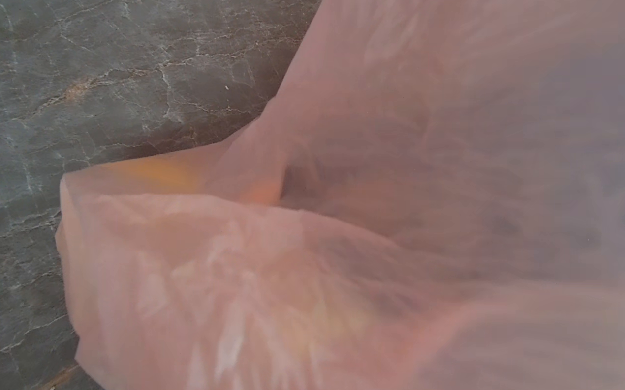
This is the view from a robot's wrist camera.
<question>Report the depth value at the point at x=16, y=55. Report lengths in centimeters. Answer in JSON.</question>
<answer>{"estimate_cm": 23.0}</answer>
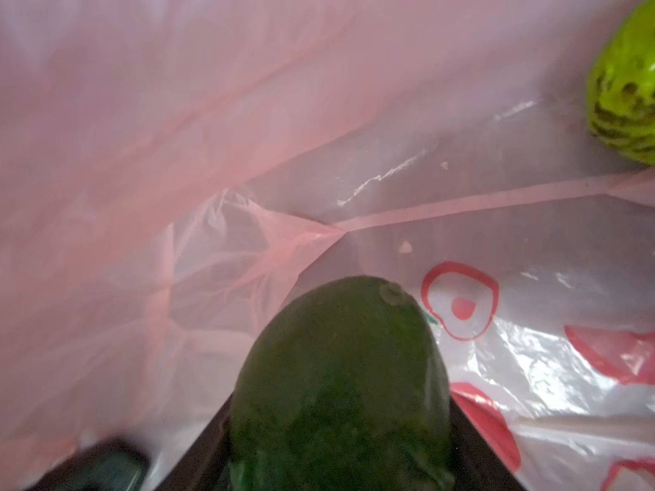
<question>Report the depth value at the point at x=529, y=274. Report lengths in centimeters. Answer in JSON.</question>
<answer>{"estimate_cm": 16.1}</answer>
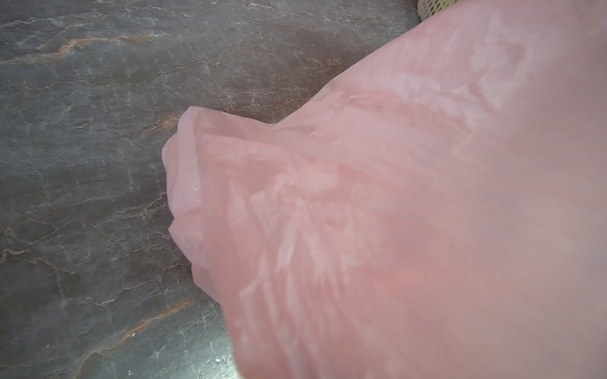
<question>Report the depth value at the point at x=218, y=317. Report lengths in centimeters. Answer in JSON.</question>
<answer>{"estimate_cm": 19.8}</answer>
